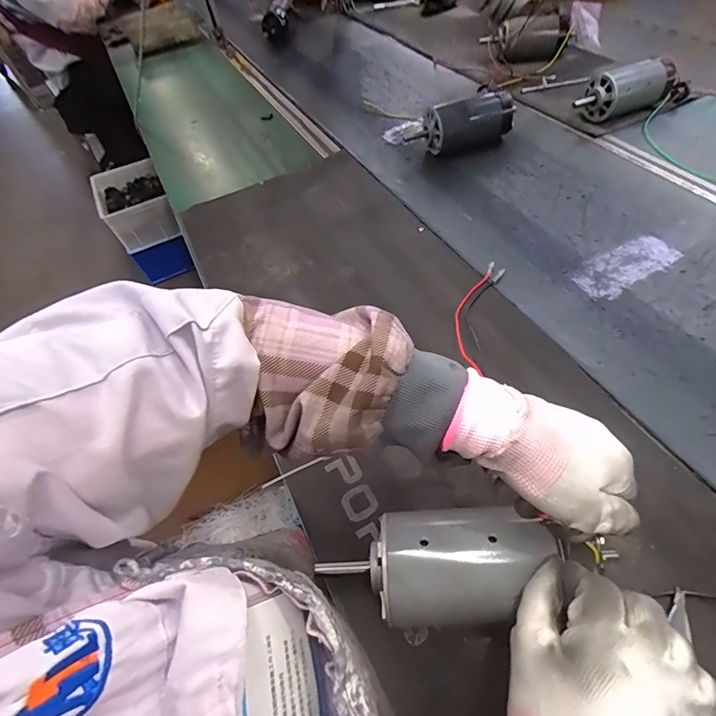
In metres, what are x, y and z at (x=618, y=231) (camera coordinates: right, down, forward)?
(0.400, -0.195, 0.592)

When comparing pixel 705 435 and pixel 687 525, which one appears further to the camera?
pixel 705 435

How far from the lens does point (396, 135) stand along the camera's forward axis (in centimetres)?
84.2

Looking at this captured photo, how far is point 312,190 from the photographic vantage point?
72.6cm

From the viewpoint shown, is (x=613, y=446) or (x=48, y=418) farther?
(x=613, y=446)

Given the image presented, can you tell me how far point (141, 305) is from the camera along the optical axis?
0.713 feet

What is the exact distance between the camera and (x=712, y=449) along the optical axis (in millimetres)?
382

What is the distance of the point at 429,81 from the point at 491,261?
70.7 centimetres

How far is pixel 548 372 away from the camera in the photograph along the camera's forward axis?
452 mm

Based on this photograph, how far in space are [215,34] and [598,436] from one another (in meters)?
1.689

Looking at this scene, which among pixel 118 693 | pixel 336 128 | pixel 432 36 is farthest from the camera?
pixel 432 36

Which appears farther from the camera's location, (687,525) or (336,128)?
(336,128)

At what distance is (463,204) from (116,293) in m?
0.598

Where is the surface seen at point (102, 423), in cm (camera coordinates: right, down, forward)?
(-11.0, 2.8, 18.2)

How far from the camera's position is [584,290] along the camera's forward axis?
0.529 metres

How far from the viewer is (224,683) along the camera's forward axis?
0.159 m

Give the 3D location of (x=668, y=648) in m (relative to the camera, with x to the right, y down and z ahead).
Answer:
(0.161, 0.150, 0.200)

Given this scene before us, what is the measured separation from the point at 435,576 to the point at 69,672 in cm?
21.1

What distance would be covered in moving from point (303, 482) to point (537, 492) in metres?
0.258

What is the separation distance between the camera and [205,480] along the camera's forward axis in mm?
998

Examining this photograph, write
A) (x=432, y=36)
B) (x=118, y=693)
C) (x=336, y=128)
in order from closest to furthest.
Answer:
(x=118, y=693), (x=336, y=128), (x=432, y=36)

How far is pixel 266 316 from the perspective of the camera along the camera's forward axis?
236mm

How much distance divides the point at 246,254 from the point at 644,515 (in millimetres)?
614
